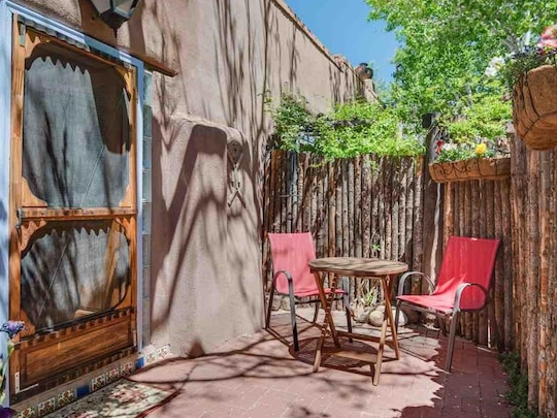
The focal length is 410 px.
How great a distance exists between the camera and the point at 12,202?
7.84 ft

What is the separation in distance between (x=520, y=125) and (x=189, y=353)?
292 centimetres

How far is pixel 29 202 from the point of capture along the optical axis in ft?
8.21

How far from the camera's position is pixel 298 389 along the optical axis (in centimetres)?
294

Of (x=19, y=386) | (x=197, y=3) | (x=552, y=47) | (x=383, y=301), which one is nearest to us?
(x=552, y=47)

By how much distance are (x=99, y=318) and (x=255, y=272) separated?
1.79 m

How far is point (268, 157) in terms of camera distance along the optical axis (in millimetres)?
5511

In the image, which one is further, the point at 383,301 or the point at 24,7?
the point at 383,301

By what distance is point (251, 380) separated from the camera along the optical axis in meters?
3.11

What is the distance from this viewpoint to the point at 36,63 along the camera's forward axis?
2607mm

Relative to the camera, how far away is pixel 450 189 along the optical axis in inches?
170

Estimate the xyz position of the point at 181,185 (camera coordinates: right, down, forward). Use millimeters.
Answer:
(-844, -205, 3570)

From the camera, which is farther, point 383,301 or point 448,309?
point 383,301

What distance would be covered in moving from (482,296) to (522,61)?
2317 millimetres

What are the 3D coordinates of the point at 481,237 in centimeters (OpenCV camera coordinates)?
(191, 27, 394)

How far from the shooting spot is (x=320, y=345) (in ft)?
11.0

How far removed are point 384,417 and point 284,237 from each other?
2141 millimetres

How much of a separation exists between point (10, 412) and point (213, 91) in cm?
325

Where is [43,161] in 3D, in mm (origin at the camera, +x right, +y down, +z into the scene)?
(-1513, -306, 2644)

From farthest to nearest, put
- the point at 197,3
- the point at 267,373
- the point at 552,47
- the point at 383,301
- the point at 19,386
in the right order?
1. the point at 383,301
2. the point at 197,3
3. the point at 267,373
4. the point at 19,386
5. the point at 552,47

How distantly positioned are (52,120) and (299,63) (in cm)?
504

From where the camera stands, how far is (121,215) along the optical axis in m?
3.18

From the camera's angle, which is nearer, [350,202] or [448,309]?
[448,309]
